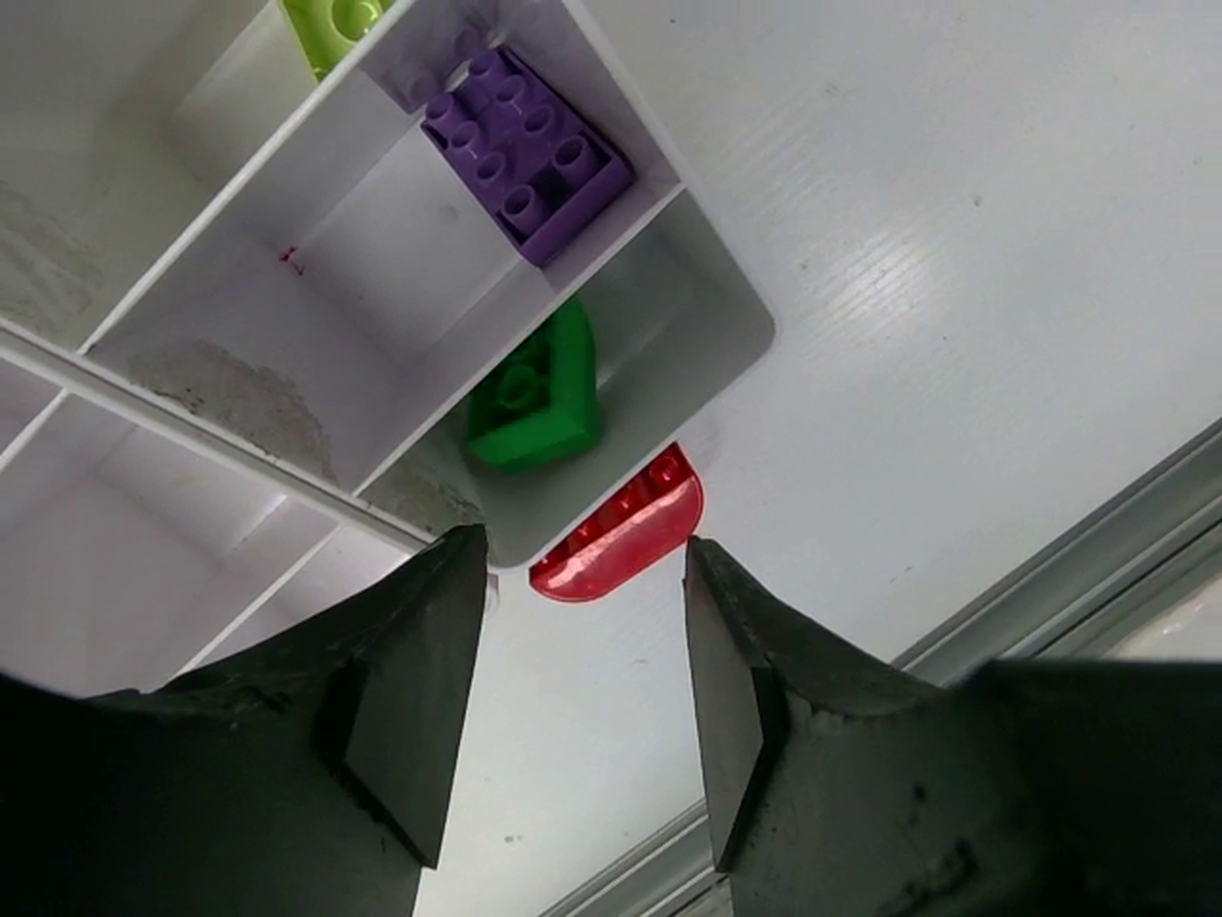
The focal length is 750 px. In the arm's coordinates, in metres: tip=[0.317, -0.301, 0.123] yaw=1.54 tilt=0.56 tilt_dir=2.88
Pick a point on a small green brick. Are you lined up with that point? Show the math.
Small green brick: at (537, 402)
Spot straight below the gripper: (558, 450)
Error right in the picture ≈ -0.005 m
Error up in the picture ≈ 0.013 m
Picture right, in the arm's axes = (cos(yaw), sin(yaw)) = (cos(1.54), sin(1.54)) = (0.031, 1.000)
Picture up, in the arm's axes = (-sin(yaw), cos(yaw)) = (-1.000, 0.031)
Move = error right × picture right + error up × picture up = -0.005 × (0.031, 1.000) + 0.013 × (-1.000, 0.031) = (-0.013, -0.005) m
Goal = tip + move = (0.317, -0.301) + (-0.013, -0.005) = (0.304, -0.306) m
Distance to move = √((-0.013)² + (-0.005)²) = 0.014 m
Lined up (within 0.02 m)? 0.014 < 0.02, so yes
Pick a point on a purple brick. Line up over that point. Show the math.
Purple brick: at (531, 161)
Spot straight below the gripper: (558, 450)
Error right in the picture ≈ -0.005 m
Error up in the picture ≈ 0.074 m
Picture right, in the arm's axes = (cos(yaw), sin(yaw)) = (cos(1.54), sin(1.54)) = (0.031, 1.000)
Picture up, in the arm's axes = (-sin(yaw), cos(yaw)) = (-1.000, 0.031)
Move = error right × picture right + error up × picture up = -0.005 × (0.031, 1.000) + 0.074 × (-1.000, 0.031) = (-0.074, -0.003) m
Goal = tip + move = (0.317, -0.301) + (-0.074, -0.003) = (0.243, -0.304) m
Distance to move = √((-0.074)² + (-0.003)²) = 0.074 m
Lined up before the move (within 0.02 m)? 0.074 ≥ 0.02, so no
